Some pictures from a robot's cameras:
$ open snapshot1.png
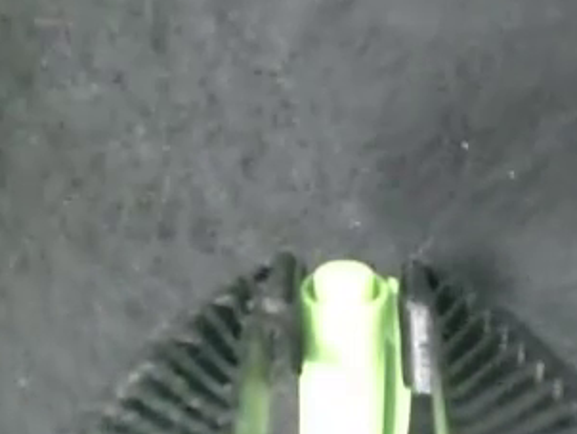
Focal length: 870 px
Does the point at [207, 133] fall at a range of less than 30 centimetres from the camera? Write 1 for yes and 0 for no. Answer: 1
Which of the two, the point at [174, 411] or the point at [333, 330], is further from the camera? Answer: point at [333, 330]
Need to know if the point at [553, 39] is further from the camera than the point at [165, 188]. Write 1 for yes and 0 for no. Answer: 0
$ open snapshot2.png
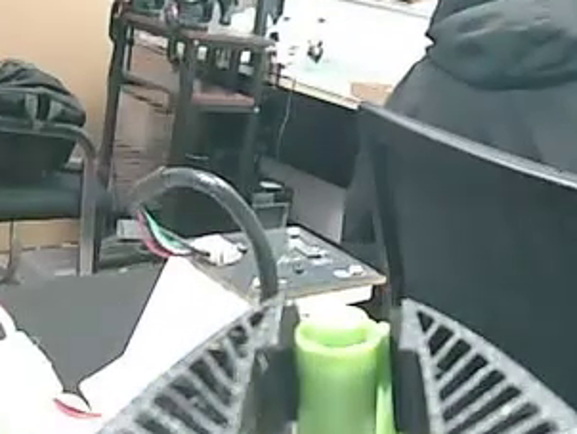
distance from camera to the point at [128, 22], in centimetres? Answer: 195.7
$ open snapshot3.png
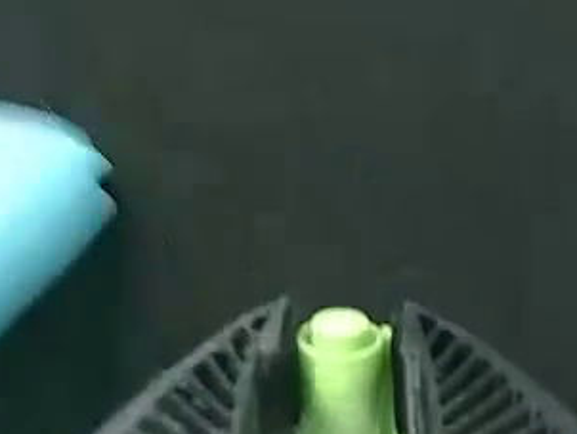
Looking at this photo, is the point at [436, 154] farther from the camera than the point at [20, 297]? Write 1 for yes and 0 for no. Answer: 1
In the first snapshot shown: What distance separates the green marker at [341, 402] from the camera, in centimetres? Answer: 12.7
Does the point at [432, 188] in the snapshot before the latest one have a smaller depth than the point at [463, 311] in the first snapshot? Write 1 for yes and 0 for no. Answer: 0
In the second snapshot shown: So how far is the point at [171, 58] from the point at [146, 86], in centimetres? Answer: 15.2
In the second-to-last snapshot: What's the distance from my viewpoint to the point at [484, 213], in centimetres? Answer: 71.1
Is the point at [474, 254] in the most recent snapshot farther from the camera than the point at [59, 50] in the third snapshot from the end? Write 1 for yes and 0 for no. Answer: 1
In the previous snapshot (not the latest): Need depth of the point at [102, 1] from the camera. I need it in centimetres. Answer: 201.7
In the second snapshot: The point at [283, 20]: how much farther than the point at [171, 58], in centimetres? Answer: 37.3
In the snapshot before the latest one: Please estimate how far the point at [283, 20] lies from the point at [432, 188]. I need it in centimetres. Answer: 167.4
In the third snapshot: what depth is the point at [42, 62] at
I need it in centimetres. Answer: 32.2
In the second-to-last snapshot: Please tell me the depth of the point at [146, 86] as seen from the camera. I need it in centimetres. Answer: 208.6
